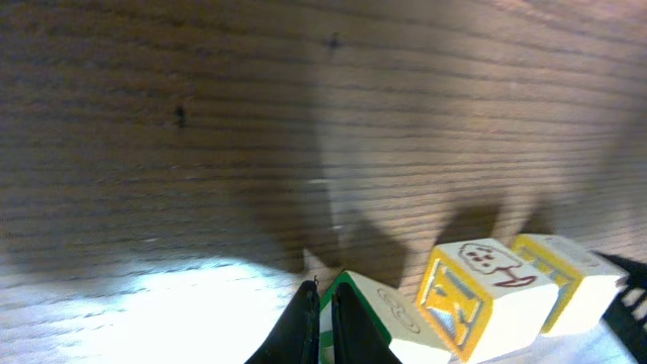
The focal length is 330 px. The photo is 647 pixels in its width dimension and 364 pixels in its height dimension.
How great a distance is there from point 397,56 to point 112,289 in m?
0.09

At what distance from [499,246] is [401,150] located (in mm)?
62

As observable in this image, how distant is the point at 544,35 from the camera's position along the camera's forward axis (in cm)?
10.0

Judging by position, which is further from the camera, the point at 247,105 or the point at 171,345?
the point at 171,345

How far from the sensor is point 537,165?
126mm

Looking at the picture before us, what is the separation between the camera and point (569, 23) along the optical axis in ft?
0.33

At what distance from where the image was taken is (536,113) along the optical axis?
0.11 metres

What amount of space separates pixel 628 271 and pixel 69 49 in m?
0.19

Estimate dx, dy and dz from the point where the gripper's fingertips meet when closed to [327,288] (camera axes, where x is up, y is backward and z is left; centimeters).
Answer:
(-0.2, -1.4, -0.1)

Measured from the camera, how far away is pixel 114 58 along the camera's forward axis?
62mm

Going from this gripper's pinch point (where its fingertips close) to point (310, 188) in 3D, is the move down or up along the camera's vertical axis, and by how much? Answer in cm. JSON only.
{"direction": "up", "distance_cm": 3.2}

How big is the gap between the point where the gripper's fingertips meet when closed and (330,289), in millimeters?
14

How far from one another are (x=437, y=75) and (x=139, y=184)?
81 millimetres

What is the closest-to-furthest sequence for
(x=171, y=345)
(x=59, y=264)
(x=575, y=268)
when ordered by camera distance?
(x=59, y=264)
(x=171, y=345)
(x=575, y=268)

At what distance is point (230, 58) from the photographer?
6.9cm

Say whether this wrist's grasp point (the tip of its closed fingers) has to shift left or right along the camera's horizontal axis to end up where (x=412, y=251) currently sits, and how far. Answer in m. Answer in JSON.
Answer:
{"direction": "right", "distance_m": 0.032}

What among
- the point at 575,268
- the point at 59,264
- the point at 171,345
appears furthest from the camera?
the point at 575,268

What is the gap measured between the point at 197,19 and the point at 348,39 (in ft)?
0.11

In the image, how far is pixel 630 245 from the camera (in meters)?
0.19

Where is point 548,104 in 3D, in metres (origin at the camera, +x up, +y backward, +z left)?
(0.027, -0.114, -0.078)

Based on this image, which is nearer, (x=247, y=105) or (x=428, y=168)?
(x=247, y=105)

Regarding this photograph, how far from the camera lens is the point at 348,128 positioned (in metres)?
0.09

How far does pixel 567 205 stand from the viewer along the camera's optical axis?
14.7cm

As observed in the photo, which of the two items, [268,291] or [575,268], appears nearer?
[268,291]

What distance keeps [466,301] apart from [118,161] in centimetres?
10.6

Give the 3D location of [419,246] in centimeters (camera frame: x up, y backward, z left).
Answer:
(-2.3, -11.9, -3.4)

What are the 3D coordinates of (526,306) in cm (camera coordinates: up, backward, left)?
(-4.0, -10.4, -6.4)
